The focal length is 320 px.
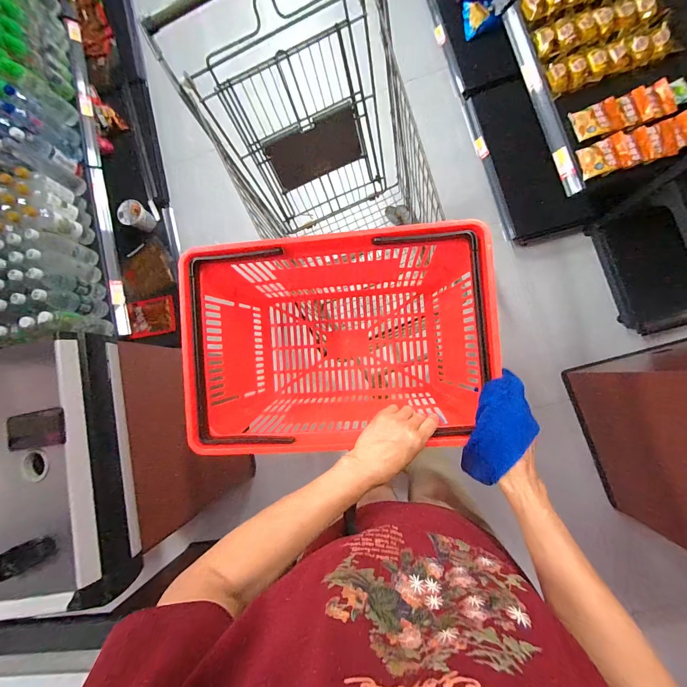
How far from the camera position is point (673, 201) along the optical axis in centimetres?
94.3

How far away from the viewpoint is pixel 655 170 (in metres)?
0.95

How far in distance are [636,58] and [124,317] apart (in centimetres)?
173.4

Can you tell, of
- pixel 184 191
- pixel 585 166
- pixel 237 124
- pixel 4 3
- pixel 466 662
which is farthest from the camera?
pixel 184 191

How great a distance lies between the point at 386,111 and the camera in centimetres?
85.6

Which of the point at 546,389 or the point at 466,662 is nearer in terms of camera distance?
the point at 466,662

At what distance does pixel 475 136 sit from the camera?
1.30m

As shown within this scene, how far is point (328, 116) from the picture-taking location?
827 millimetres

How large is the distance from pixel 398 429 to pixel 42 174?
136.6cm

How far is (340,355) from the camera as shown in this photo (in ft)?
2.39

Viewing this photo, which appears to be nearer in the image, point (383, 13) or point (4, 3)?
point (383, 13)

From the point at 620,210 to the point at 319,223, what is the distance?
1.01 meters

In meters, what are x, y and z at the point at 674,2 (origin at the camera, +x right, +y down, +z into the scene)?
(0.849, -0.875, 0.828)

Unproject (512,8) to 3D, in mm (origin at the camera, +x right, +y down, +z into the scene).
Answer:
(510, -1014, 976)

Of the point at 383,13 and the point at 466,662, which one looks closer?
the point at 466,662

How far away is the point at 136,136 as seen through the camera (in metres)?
1.51

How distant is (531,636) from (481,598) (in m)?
0.04

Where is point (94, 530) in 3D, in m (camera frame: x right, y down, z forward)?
(-0.508, 0.383, 0.660)

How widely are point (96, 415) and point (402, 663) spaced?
761 mm

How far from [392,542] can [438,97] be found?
1671 mm

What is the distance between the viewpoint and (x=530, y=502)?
38.4 centimetres

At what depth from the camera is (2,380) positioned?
1.09m

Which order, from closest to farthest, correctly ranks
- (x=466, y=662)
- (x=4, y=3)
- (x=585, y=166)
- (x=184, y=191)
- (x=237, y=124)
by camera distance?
(x=466, y=662) → (x=237, y=124) → (x=585, y=166) → (x=4, y=3) → (x=184, y=191)
